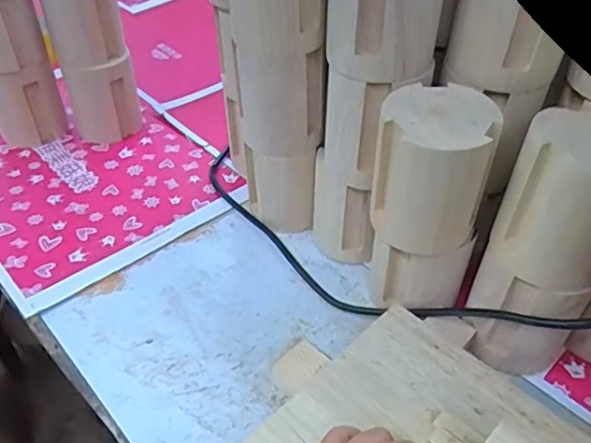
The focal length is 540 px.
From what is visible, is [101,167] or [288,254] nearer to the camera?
[288,254]

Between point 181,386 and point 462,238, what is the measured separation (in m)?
0.246

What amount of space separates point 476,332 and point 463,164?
159 mm

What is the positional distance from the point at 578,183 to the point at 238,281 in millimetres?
301

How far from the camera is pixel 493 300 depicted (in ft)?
1.329

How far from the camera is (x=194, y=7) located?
37.84 inches

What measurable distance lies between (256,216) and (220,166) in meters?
0.107

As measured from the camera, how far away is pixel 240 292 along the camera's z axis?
19.67 inches

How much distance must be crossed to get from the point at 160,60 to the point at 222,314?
0.541m

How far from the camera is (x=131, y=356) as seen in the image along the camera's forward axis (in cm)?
44.5

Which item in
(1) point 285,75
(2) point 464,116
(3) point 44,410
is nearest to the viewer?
(2) point 464,116

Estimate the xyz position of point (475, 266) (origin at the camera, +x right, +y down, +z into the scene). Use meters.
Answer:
(0.146, 0.037, 0.435)

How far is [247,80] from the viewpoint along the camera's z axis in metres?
0.459

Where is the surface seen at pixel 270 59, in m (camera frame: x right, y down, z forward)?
(-0.020, -0.129, 0.427)

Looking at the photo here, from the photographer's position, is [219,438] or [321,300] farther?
[321,300]

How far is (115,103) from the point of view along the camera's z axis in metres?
0.664

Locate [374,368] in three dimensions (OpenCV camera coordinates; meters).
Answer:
(0.059, 0.111, 0.405)

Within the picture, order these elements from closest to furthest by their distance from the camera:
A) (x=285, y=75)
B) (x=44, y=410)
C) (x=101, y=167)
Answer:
(x=285, y=75) → (x=101, y=167) → (x=44, y=410)

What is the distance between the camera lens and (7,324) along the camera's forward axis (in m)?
1.100

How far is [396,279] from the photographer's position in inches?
17.57

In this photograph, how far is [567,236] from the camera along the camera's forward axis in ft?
1.131

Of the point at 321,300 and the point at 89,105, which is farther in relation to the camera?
the point at 89,105
